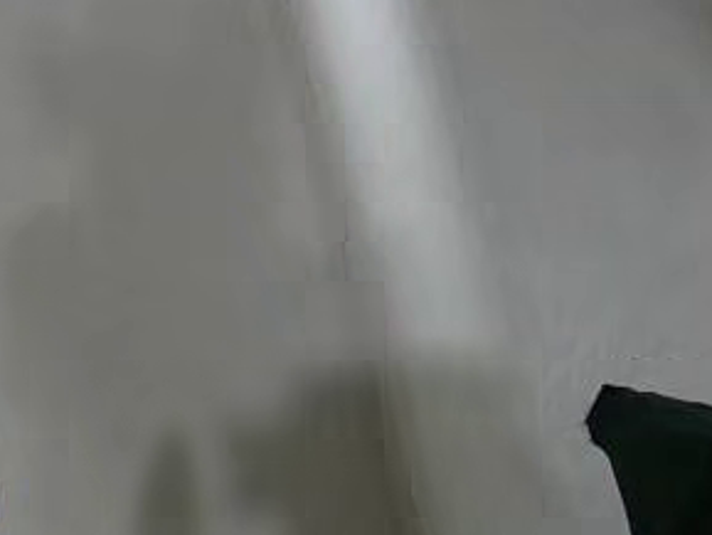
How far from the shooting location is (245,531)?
0.610 feet

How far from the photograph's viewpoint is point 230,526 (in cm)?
18.7

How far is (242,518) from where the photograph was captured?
0.187m

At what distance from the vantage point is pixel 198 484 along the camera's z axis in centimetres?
19.1

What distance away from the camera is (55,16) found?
0.817 ft

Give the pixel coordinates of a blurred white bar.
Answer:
[388, 223]
